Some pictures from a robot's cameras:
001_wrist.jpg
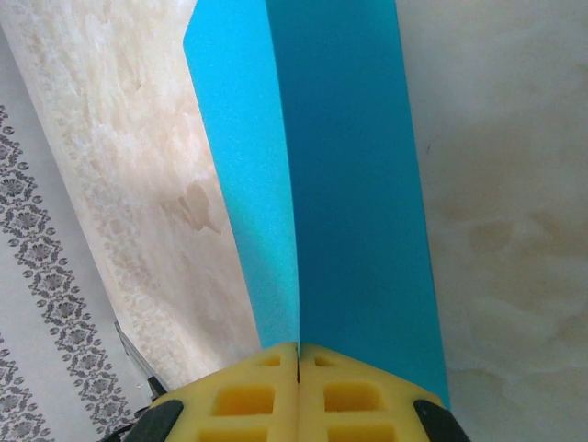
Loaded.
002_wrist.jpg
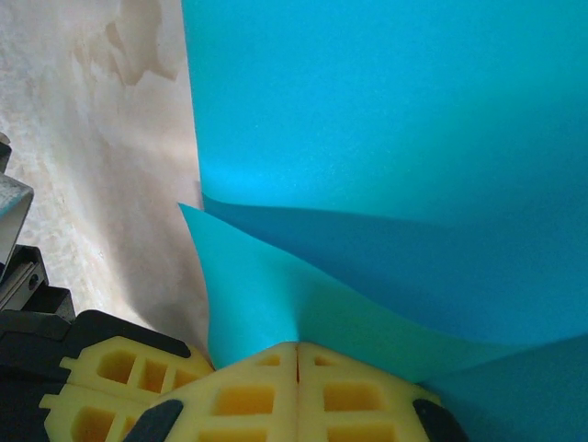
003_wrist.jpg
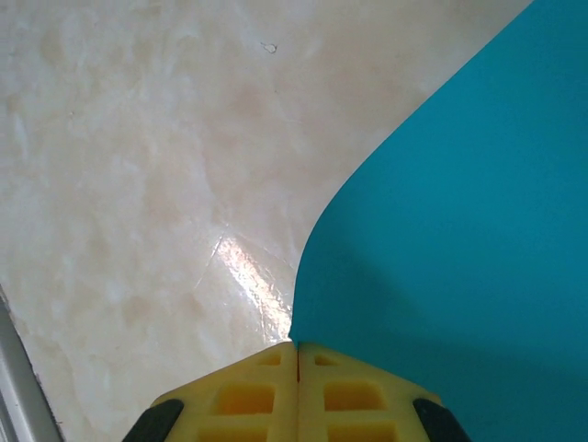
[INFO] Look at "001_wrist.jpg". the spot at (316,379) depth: 2.8 inches
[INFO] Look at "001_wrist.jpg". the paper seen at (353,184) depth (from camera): 3.3 inches
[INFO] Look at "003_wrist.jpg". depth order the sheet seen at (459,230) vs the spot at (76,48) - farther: the spot at (76,48)
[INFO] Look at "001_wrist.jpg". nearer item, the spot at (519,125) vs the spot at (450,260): the spot at (519,125)
